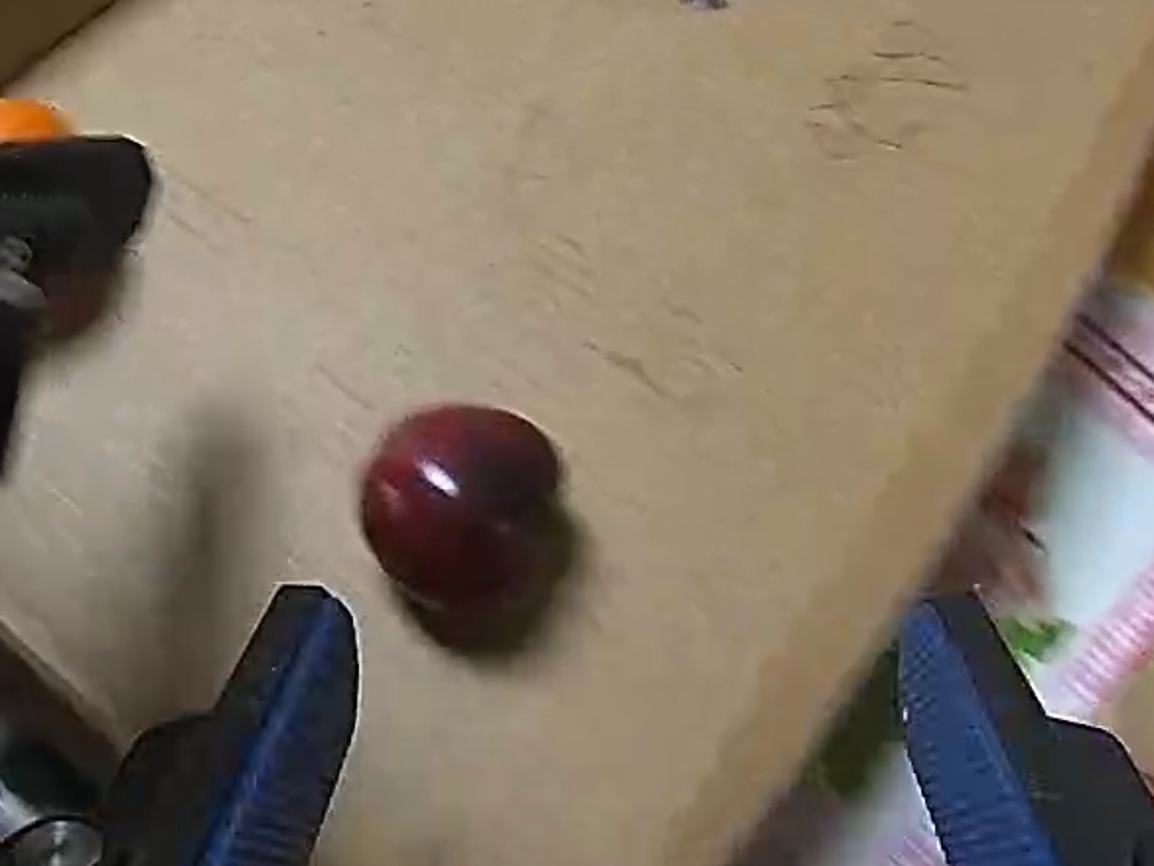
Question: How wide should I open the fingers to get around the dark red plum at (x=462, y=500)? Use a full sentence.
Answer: The real-world width of the dark red plum at (x=462, y=500) is close to 2.7 cm.

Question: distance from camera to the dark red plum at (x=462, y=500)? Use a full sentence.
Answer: The range from the camera to the dark red plum at (x=462, y=500) is 15.9 cm.

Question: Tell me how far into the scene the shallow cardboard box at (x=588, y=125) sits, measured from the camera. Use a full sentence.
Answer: Seen from the camera, the shallow cardboard box at (x=588, y=125) lies at a depth of 23.5 cm.

